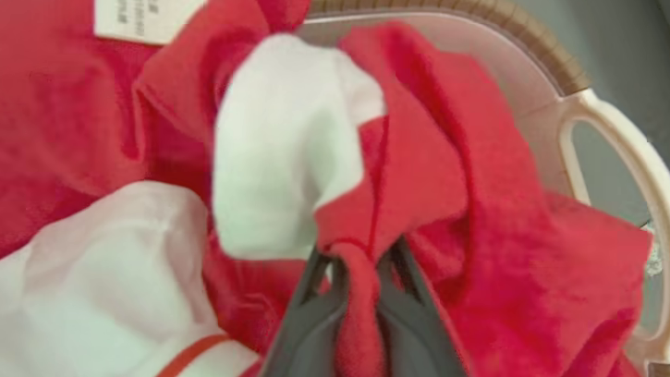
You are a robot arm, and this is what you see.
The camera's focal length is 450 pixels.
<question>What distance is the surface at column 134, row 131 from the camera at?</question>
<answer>It's 14.4 centimeters away.</answer>
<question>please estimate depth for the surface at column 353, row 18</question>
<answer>Depth: 16.4 centimeters.</answer>
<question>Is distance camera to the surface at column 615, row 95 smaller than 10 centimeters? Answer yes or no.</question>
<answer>no</answer>
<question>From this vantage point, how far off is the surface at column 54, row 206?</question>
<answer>14.6 centimeters or so.</answer>
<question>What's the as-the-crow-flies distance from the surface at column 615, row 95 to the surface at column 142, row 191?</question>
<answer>Roughly 34.0 centimeters.</answer>
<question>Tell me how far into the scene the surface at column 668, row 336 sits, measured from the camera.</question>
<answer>Around 14.3 centimeters.</answer>
